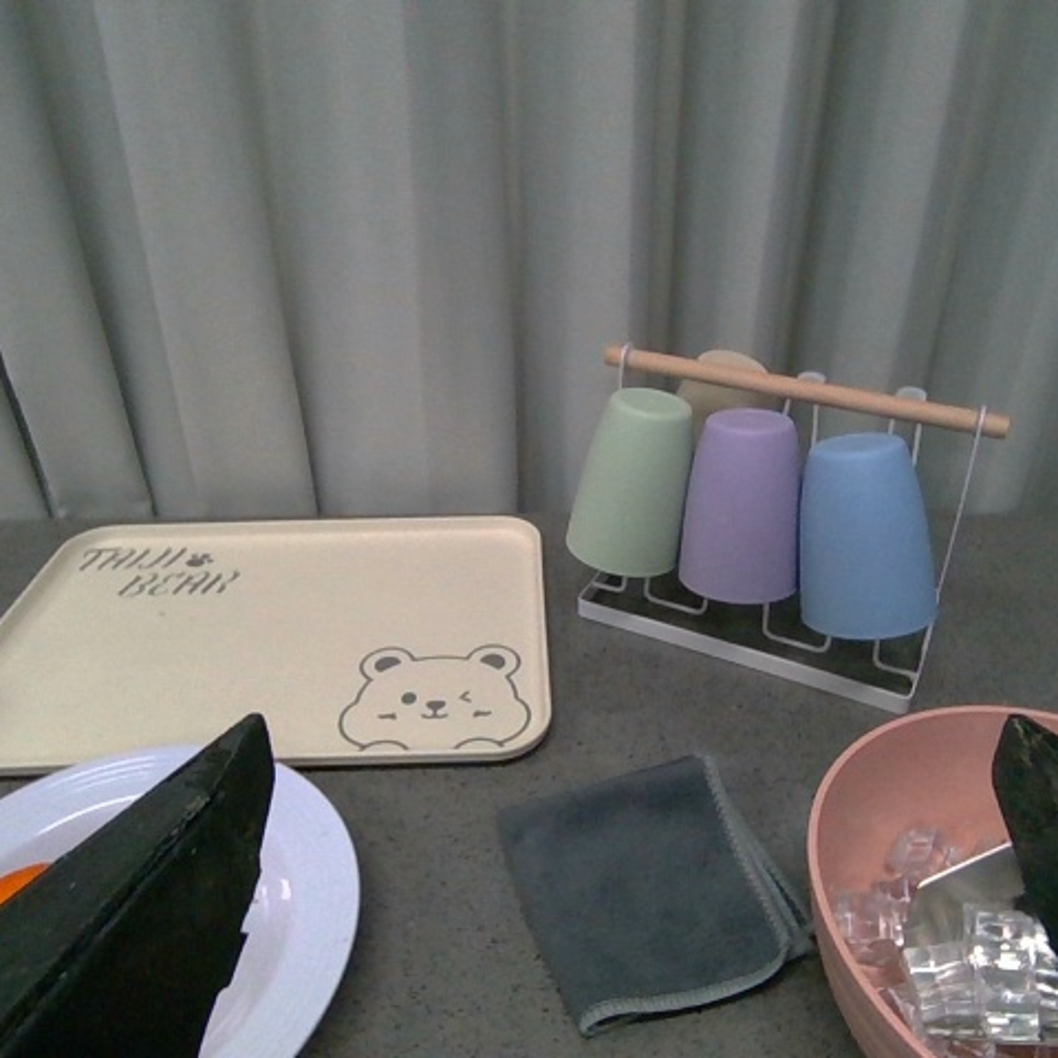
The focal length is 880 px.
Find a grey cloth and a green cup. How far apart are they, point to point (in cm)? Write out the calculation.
Grey cloth: at (657, 904), depth ≈ 41.5 cm
Green cup: at (627, 508), depth ≈ 56.8 cm
Offset across the image ≈ 19.4 cm
Depth offset = 56.8 - 41.5 = 15.3 cm
Distance = √(offset across the image² + depth offset²) = √(19.4² + 15.3²) = 24.7 cm
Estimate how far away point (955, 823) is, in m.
0.413
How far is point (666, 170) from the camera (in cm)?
65.4
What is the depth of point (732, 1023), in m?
0.376
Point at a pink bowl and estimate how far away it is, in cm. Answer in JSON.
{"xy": [918, 772], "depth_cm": 40.4}
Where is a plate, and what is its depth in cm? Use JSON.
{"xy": [300, 924], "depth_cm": 38.7}
